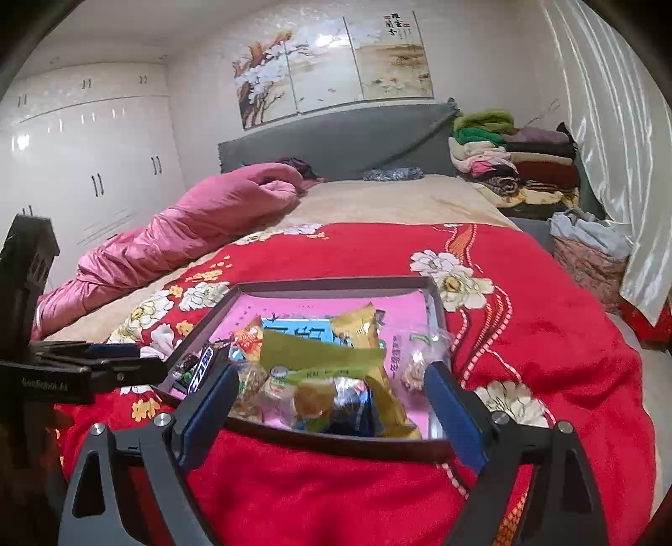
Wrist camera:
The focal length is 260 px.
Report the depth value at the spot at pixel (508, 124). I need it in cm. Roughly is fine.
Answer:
~111 cm.
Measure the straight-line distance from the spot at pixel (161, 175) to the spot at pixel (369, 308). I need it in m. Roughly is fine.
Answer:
~3.01 m.
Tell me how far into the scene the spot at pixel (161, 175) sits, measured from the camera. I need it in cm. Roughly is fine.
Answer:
~214 cm.
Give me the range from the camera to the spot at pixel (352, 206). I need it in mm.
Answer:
~953 mm.
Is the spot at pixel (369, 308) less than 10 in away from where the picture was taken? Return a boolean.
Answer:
True
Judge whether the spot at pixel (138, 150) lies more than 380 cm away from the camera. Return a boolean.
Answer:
False
